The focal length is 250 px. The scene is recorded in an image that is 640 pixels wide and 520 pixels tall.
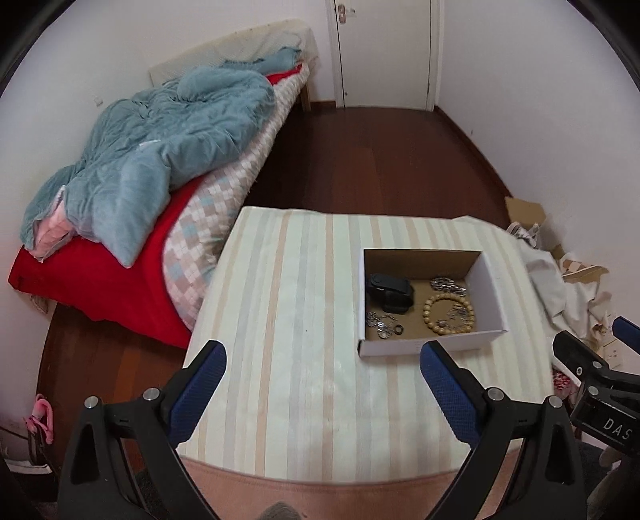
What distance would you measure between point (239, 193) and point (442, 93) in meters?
2.16

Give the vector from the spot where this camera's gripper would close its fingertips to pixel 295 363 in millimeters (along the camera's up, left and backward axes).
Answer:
(-86, 34, -175)

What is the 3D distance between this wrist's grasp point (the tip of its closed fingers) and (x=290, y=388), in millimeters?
198

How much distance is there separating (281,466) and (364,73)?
2.47 meters

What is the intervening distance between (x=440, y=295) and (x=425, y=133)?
1750mm

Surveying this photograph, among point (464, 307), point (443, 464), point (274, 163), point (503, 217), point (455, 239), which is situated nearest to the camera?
point (443, 464)

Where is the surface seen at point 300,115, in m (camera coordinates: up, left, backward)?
(1.394, 0.191, -1.875)

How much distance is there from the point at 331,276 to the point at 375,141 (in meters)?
1.46

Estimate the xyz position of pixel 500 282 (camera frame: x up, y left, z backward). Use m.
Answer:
(-0.018, -0.303, -0.336)

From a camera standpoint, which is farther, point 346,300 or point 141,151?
point 141,151

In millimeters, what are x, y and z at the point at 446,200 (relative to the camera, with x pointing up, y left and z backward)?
(364, -640, -1108)

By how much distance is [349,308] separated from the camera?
0.34 meters

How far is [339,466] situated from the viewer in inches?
8.85

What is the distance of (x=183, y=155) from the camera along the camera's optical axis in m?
0.42

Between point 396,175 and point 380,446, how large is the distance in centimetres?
129.4

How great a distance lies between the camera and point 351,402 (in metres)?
0.27

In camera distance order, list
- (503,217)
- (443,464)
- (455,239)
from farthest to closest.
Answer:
(503,217) > (455,239) > (443,464)

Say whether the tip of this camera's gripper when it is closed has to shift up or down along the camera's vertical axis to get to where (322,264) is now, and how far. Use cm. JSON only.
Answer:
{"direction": "up", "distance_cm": 4.6}

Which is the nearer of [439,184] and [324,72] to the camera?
[439,184]

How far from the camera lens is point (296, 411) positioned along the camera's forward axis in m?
0.27

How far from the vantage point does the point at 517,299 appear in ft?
1.03

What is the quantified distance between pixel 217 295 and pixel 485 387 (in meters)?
0.43

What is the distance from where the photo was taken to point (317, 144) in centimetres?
150.5

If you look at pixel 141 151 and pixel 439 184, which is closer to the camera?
pixel 141 151

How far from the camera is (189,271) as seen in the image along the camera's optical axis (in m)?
0.41

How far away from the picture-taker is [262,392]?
0.937 ft

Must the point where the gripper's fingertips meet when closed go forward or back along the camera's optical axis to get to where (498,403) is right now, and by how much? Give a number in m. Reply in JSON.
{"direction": "back", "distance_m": 0.072}
